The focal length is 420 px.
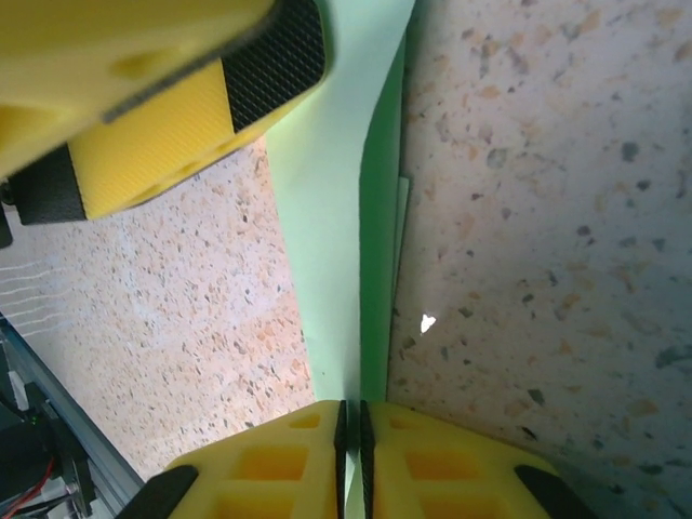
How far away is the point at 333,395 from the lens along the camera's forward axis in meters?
0.10

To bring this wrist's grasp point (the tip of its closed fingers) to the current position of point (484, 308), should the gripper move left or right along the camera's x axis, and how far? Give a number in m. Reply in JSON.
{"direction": "right", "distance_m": 0.023}

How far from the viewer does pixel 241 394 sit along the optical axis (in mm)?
143

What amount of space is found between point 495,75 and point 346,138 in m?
0.03

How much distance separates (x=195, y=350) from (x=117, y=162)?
9.2cm

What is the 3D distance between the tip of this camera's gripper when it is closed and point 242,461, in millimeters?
31

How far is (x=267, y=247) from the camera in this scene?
0.375 ft

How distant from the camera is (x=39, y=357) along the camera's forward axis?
434 mm

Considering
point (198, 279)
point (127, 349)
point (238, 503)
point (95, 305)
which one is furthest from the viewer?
point (95, 305)

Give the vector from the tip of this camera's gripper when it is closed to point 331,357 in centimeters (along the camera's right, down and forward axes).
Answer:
(-0.5, -1.2, 0.8)

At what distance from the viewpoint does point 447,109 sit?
71 millimetres

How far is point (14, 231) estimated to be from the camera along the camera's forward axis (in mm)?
378

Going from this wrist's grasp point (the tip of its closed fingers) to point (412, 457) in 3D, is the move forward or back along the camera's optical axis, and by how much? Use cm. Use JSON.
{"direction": "back", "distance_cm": 2.4}

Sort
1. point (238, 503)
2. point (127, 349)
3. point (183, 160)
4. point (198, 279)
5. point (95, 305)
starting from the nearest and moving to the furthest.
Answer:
point (238, 503) → point (183, 160) → point (198, 279) → point (127, 349) → point (95, 305)

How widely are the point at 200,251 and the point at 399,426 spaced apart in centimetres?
9.4

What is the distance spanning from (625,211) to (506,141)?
2.0 cm

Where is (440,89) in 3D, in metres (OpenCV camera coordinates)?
(0.016, -0.029, 0.071)

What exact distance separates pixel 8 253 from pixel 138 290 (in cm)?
34.8

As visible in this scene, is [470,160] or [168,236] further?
[168,236]

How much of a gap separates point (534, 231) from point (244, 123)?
0.187 feet

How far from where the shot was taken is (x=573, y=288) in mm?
63

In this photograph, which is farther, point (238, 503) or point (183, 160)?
point (183, 160)

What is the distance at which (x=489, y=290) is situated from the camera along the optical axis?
72 millimetres

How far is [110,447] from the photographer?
0.30m

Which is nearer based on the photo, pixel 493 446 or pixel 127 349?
pixel 493 446

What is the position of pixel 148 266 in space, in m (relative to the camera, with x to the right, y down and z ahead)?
(-0.083, 0.001, 0.176)

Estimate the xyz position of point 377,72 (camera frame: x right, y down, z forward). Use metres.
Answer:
(0.005, -0.034, 0.075)
